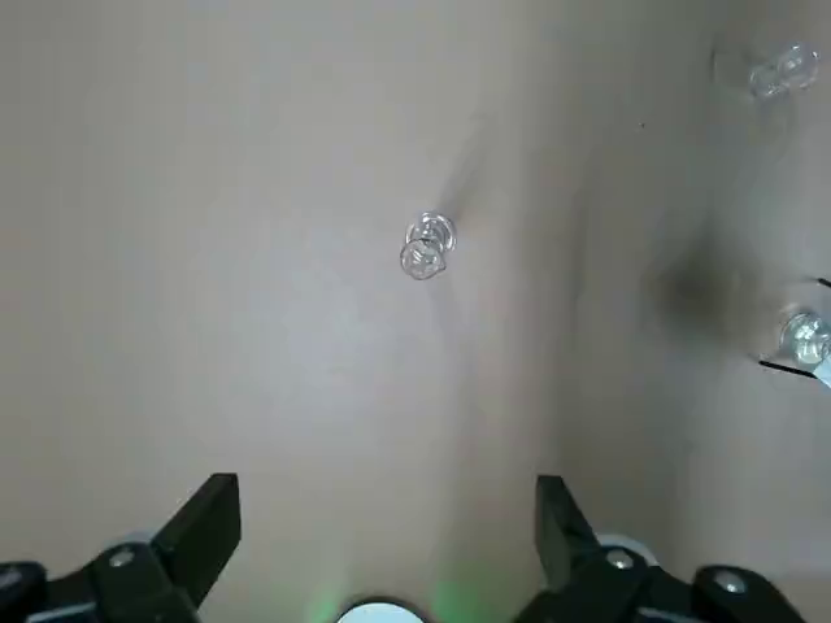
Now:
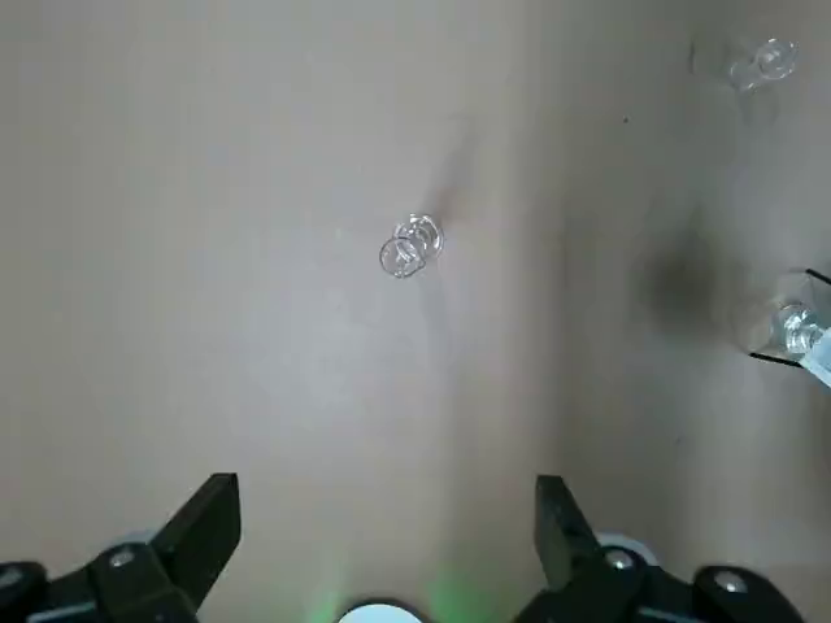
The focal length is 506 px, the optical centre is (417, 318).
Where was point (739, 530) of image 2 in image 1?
[742, 537]
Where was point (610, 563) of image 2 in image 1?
on the gripper
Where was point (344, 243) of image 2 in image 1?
[355, 241]
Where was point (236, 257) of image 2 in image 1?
[245, 252]
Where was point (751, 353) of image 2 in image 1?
[761, 361]
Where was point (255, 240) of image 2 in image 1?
[264, 236]
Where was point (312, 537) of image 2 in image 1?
[314, 536]
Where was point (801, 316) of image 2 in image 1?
[813, 325]
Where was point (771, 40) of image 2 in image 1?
[795, 48]
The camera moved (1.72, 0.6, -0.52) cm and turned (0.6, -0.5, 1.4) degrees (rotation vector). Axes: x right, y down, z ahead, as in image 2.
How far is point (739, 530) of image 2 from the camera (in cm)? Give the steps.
Same point in image 1: (742, 537)
Lens distortion: small
With the camera's turn undone = (742, 537) rotated by (-0.6, 0.5, -1.4) degrees = (755, 536)
Parallax in x = 755 - 739 = 16 px
Pixels from centre = 755 - 417 = 338 px
Depth = (focal length * move right - pixels from centre * move ahead) / parallax = (506 * 1.72 - 338 * (-0.52)) / 16 = (870.32 - (-175.76)) / 16 = 1046.08 / 16 = 65.4 cm
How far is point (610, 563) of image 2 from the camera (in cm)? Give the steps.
Same point in image 1: it moves with the camera, so can't triangulate
Depth by eye ≈ 9.5 cm
